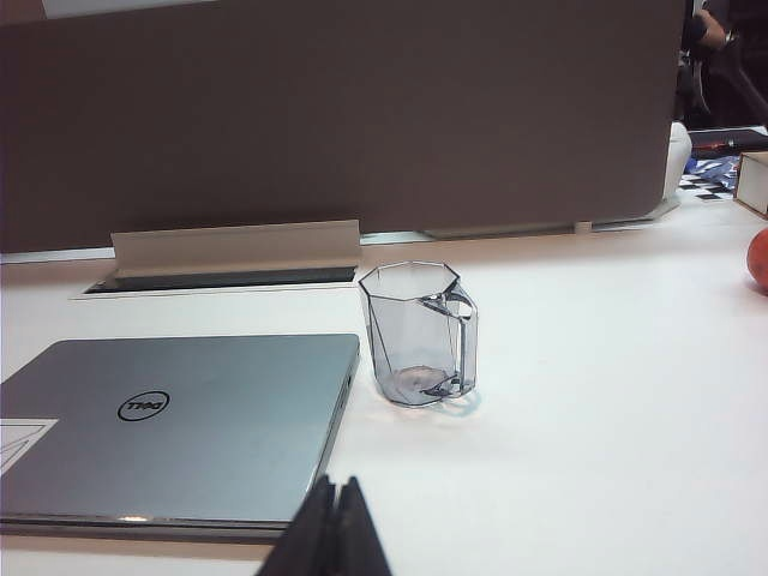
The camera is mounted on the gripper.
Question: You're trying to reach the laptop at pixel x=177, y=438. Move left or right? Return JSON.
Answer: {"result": "left"}

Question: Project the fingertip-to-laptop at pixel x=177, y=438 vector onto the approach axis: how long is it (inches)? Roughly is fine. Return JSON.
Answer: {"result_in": 9}

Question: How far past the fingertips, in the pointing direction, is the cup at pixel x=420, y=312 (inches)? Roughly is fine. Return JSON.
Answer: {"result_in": 11}

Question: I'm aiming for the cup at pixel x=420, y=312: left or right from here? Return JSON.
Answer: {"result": "right"}

